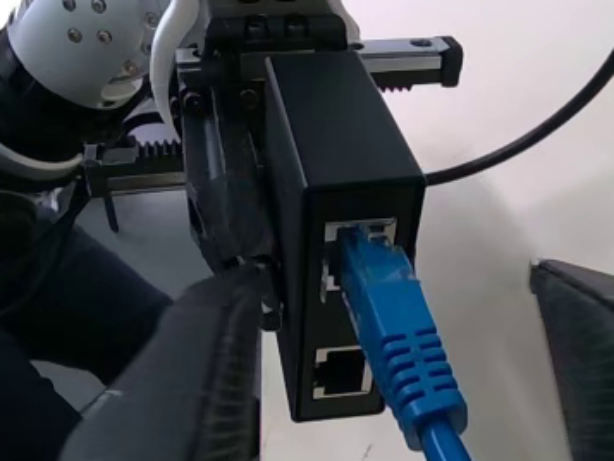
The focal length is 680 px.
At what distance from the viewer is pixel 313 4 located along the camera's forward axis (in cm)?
17.8

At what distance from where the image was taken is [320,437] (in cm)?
26.1

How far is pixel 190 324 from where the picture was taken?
0.079 m

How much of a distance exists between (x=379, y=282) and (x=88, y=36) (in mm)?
184

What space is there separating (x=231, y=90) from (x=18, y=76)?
0.150 metres

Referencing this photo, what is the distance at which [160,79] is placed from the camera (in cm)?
19.9

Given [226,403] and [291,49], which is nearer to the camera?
[226,403]

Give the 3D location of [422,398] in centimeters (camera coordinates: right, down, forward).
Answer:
(1.7, 2.5, 9.9)

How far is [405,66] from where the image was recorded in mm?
200

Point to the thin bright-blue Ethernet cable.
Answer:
(415, 381)

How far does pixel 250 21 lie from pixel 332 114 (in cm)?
4.7

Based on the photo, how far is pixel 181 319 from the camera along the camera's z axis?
3.18 inches

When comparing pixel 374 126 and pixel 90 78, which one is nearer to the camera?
pixel 374 126

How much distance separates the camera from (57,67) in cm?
26.3

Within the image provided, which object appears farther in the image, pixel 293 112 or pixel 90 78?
pixel 90 78

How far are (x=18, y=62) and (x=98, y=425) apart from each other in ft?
0.800

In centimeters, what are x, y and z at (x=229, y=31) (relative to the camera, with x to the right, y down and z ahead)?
(-1.9, -4.8, 16.5)

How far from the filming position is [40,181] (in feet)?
1.037
